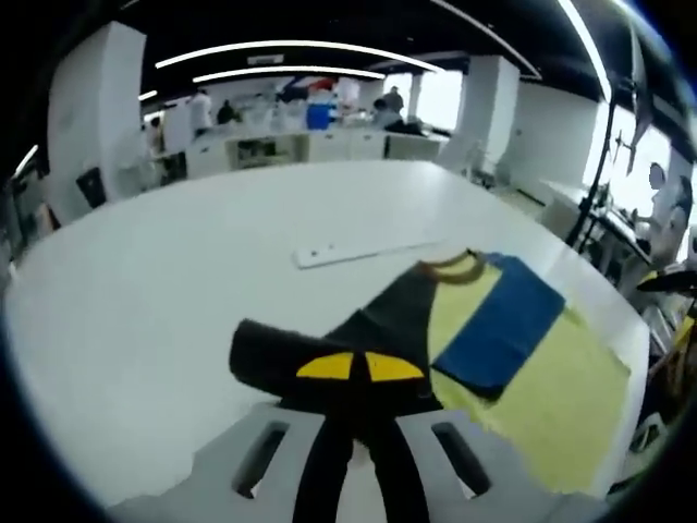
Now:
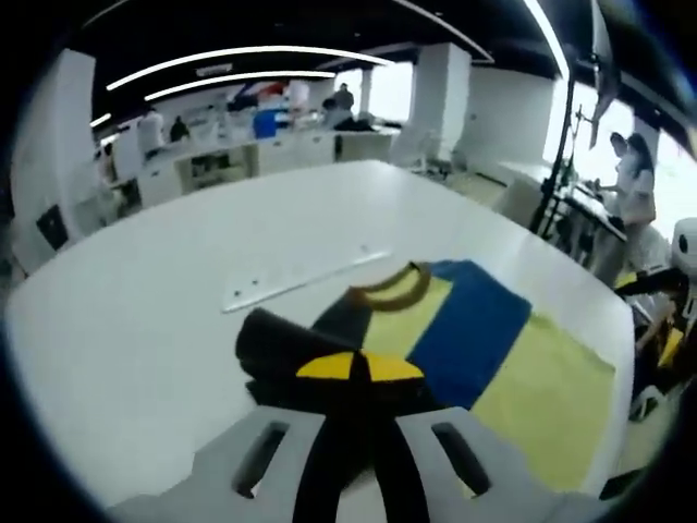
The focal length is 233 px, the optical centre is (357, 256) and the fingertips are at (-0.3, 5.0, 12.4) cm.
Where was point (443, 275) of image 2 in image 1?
[495, 263]
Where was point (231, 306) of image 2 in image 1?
[307, 263]
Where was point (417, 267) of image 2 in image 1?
[474, 254]
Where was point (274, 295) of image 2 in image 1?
[349, 259]
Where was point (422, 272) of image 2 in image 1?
[478, 258]
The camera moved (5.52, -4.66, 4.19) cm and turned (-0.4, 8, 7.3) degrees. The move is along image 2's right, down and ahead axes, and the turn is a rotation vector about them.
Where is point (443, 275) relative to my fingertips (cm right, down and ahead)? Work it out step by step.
Same point in image 1: (495, 263)
Lens distortion: too large to triangulate
Estimated depth ≈ 35.3 cm
Right of the camera ≈ 13.8 cm
Down from the camera ≈ 3.0 cm
Offset = (right, down, depth) - fingertips = (13.8, 3.0, 35.3) - (-0.3, 5.0, 12.4) = (14.1, -2.0, 22.9) cm
Between the fingers? no
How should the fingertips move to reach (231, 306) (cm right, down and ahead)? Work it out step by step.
Same point in image 1: (307, 263)
Lens distortion: too large to triangulate
Estimated depth ≈ 27.9 cm
Right of the camera ≈ -17.2 cm
Down from the camera ≈ 6.9 cm
Offset = (right, down, depth) - fingertips = (-17.2, 6.9, 27.9) - (-0.3, 5.0, 12.4) = (-16.9, 1.9, 15.5) cm
Between the fingers? no
